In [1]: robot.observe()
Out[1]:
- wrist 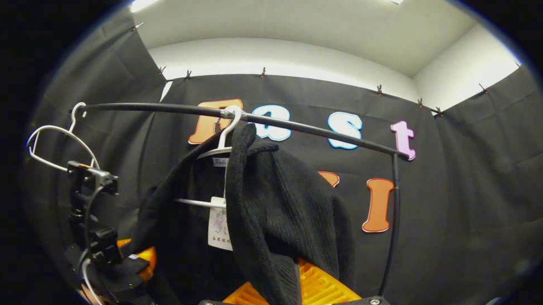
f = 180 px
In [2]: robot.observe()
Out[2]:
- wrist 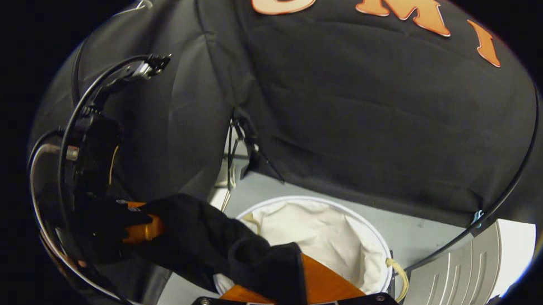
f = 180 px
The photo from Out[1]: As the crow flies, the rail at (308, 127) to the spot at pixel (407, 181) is 79.6 centimeters.
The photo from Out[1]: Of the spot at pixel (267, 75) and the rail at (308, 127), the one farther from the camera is the spot at pixel (267, 75).
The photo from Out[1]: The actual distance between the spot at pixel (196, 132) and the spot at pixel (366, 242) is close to 109.6 centimeters.
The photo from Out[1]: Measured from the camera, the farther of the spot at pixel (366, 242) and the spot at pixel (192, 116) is the spot at pixel (192, 116).
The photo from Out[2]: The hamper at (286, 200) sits 40.3 centimeters from the camera.
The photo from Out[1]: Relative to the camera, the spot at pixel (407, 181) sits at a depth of 74.5 centimeters.
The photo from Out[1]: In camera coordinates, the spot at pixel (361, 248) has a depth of 64.3 centimeters.
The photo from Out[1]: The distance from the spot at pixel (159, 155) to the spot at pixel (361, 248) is 118.7 centimeters.
